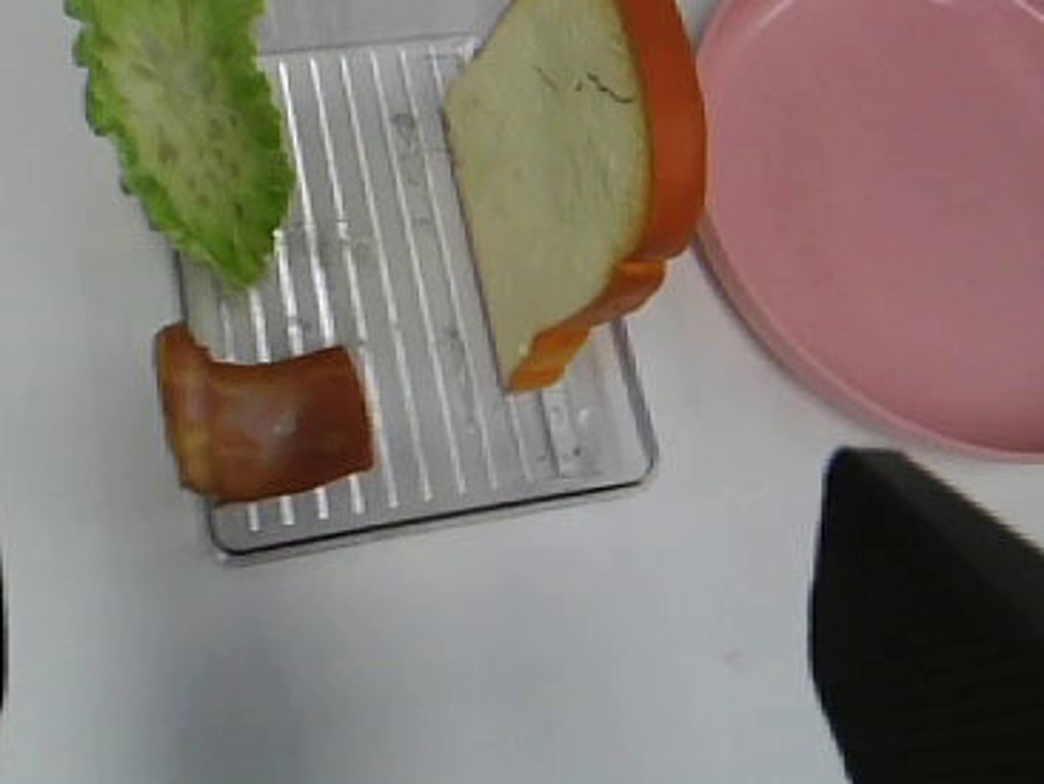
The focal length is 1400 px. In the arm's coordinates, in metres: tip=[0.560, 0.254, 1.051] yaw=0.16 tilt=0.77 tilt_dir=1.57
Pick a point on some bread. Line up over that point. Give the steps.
Bread: at (580, 129)
Spot straight below the gripper: (200, 714)
Error right in the picture ≈ 0.091 m
Error up in the picture ≈ 0.151 m
Picture right, in the arm's axes = (cos(yaw), sin(yaw)) = (cos(0.16), sin(0.16)) = (0.987, 0.159)
Picture up, in the arm's axes = (-sin(yaw), cos(yaw)) = (-0.159, 0.987)
Move = error right × picture right + error up × picture up = 0.091 × (0.987, 0.159) + 0.151 × (-0.159, 0.987) = (0.066, 0.164) m
Goal = tip + move = (0.560, 0.254) + (0.066, 0.164) = (0.626, 0.418) m
Length of the move = √(0.066² + 0.164²) = 0.177 m
Lined up to begin with (within 0.02 m)? 0.177 ≥ 0.02, so no
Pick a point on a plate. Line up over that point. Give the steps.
Plate: at (979, 220)
Spot straight below the gripper: (200, 714)
Error right in the picture ≈ 0.271 m
Error up in the picture ≈ 0.173 m
Picture right, in the arm's axes = (cos(yaw), sin(yaw)) = (cos(0.16), sin(0.16)) = (0.987, 0.159)
Picture up, in the arm's axes = (-sin(yaw), cos(yaw)) = (-0.159, 0.987)
Move = error right × picture right + error up × picture up = 0.271 × (0.987, 0.159) + 0.173 × (-0.159, 0.987) = (0.240, 0.214) m
Goal = tip + move = (0.560, 0.254) + (0.240, 0.214) = (0.800, 0.468) m
Length of the move = √(0.240² + 0.214²) = 0.322 m
Lined up to begin with (within 0.02 m)? 0.322 ≥ 0.02, so no
